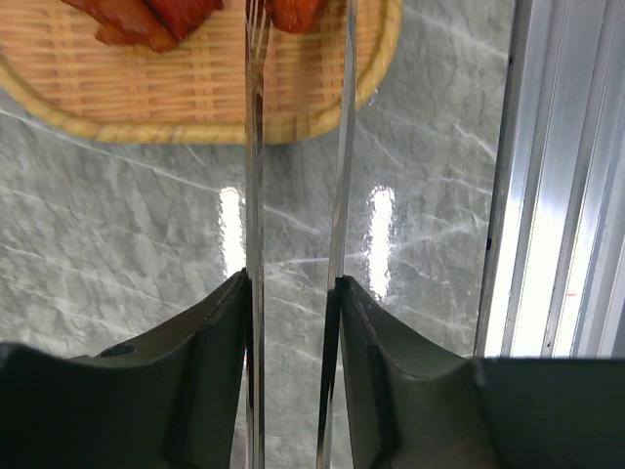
Q1. What is the depth value of the orange woven tray @ (195,98)?
A1. 7.4 inches.

Q2. How far away from the viewer does the point at (480,134) sit?
A2. 8.5 inches.

Q3. More than 4.5 inches between the camera and the aluminium rail @ (557,195)? True or false?
A3. True.

Q4. How far from the camera would you say the point at (278,232) is?
A4. 8.9 inches.

Q5. Find the distance between the point at (355,387) and the camera.
A5. 3.5 inches.

Q6. Say the depth of the point at (597,140).
A6. 8.6 inches.

